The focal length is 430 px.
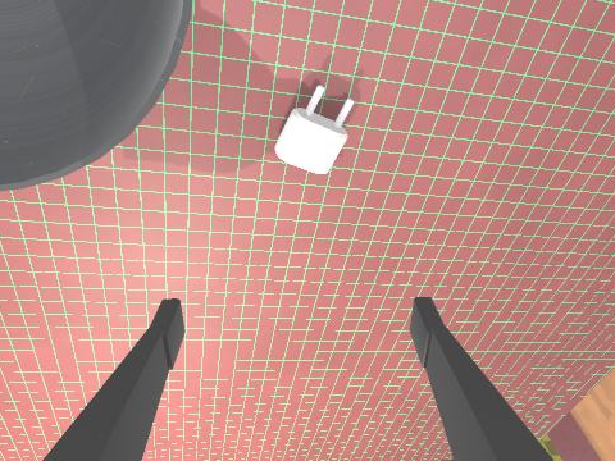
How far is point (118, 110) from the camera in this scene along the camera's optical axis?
181mm

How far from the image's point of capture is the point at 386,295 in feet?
1.20

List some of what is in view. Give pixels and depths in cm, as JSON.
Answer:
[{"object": "plug", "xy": [313, 137], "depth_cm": 24.3}]

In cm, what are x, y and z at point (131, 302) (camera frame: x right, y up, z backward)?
(-13.6, -5.6, -33.1)

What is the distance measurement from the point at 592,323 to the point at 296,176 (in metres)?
0.36

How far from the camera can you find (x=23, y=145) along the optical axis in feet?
0.62

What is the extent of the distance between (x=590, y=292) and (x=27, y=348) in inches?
19.49

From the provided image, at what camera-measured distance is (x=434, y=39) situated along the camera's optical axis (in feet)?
0.78

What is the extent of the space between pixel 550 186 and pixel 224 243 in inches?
9.48

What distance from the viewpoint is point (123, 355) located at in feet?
1.21

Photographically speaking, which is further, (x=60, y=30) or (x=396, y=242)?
(x=396, y=242)

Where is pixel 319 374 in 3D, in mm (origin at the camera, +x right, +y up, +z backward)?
(12, -143, -427)

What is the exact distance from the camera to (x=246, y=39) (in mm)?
225

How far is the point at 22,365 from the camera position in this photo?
1.177 ft

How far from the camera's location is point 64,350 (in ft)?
1.16

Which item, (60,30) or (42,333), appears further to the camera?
(42,333)

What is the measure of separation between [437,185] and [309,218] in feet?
0.30
